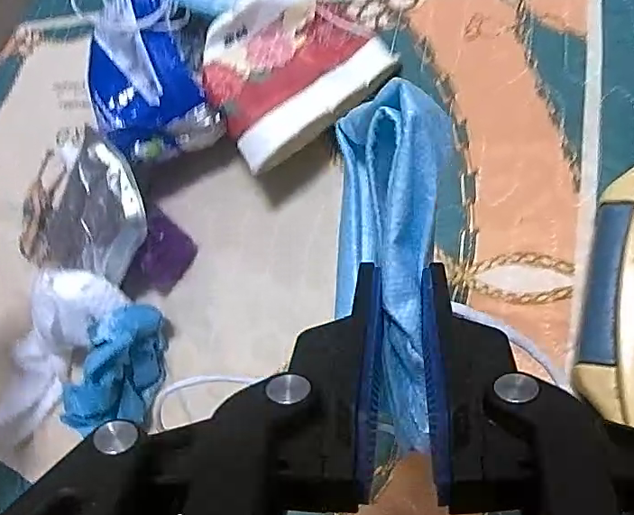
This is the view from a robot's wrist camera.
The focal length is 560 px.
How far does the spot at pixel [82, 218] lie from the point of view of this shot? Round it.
Roughly 27 cm.

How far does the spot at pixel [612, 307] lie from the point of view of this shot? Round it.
Roughly 18 cm.

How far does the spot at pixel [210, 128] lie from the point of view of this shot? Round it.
Roughly 27 cm.

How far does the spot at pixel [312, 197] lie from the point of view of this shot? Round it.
Roughly 27 cm.

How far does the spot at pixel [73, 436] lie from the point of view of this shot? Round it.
Roughly 28 cm.

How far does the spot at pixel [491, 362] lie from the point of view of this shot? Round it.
Roughly 9 cm.

